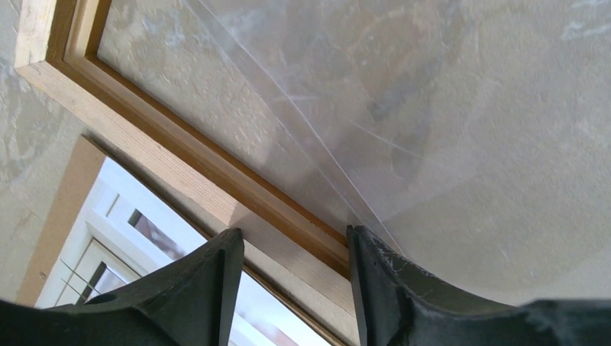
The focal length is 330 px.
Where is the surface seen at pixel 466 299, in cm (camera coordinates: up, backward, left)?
(-2.7, -6.8, -3.4)

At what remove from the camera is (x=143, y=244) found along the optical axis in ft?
0.613

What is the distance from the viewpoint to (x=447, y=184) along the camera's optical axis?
5.21 inches

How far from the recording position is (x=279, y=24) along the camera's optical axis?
13.0 centimetres

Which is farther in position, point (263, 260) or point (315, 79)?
point (263, 260)

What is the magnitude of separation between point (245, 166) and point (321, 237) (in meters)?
0.048

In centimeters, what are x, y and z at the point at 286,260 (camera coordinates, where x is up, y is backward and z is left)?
(-3.9, -14.8, 0.8)

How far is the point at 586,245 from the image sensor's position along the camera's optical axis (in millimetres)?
125

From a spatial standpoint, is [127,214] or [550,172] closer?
[550,172]

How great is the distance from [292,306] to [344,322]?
29mm

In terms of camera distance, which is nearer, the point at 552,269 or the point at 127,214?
the point at 552,269

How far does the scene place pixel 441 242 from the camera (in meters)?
0.141

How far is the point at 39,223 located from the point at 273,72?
0.617 ft

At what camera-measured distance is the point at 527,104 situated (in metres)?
0.116

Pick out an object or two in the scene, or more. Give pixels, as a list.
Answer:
- clear pane [459, 99]

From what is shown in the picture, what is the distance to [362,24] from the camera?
0.122m

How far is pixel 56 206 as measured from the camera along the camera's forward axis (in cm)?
19.9
